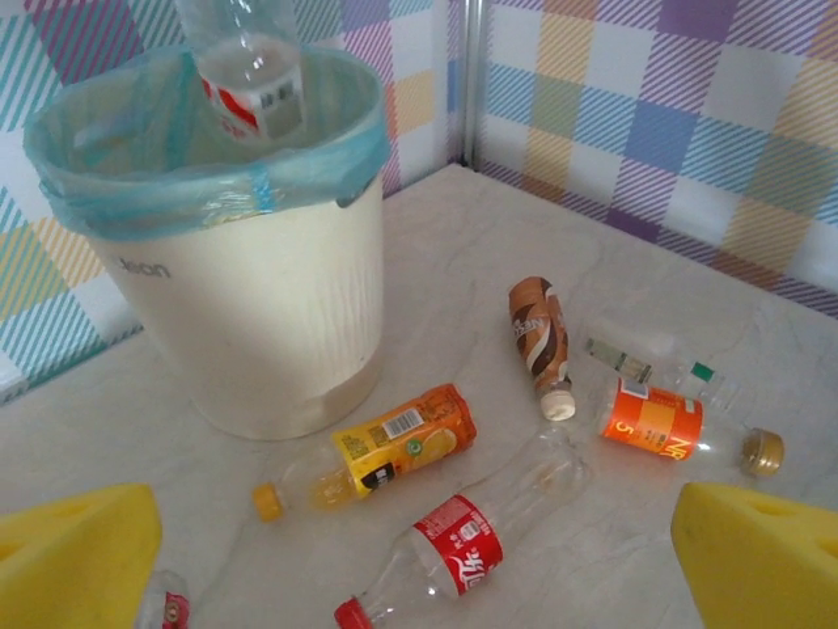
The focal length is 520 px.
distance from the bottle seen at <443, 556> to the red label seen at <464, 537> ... 2 centimeters.
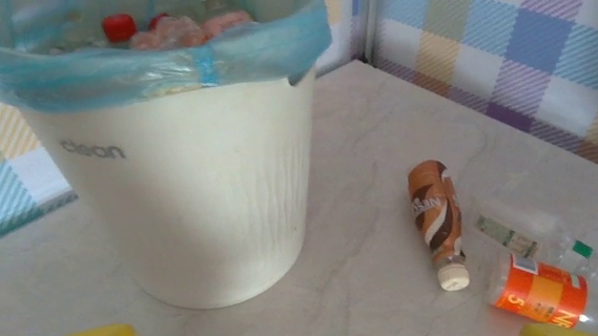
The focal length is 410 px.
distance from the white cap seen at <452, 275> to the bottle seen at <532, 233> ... 11 centimeters.
